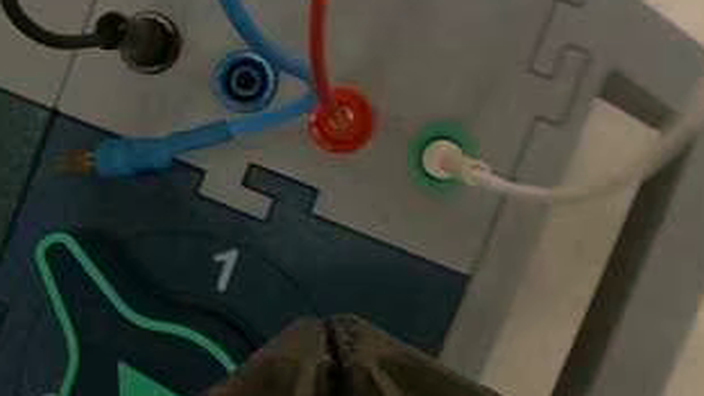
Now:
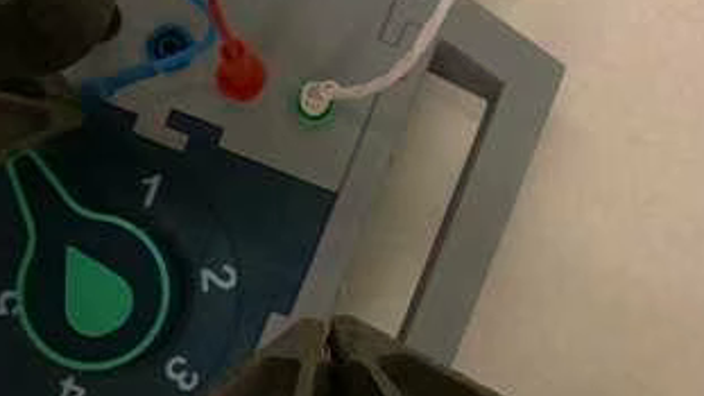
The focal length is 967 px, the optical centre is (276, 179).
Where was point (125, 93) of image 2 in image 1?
[188, 142]
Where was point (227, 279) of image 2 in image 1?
hidden
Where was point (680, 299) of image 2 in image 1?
out of view
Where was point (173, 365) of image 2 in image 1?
out of view
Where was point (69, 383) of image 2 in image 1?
out of view
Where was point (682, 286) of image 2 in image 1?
out of view
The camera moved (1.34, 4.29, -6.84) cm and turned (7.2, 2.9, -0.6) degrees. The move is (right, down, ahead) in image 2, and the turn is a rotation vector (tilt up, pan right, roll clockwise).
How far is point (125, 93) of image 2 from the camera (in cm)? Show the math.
In image 1: (188, 142)
Lens distortion: small
With the camera's turn undone = (188, 142) rotated by (-7.2, -2.9, 0.6) degrees = (138, 263)
Shift in y = 263 − 93 = 170 px
Pixels from centre = 263 − 179 = 84 px
Depth = (focal length × move down − pixels from centre × move ahead) ÷ shift = (967 × 4.29 − 84 × (-6.84)) ÷ 170 = (4148.43 − (-574.56)) ÷ 170 = 4722.99 ÷ 170 = 27.8 cm
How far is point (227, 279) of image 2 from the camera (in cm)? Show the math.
In image 1: hidden, so can't triangulate
Estimated depth ≈ 27.2 cm
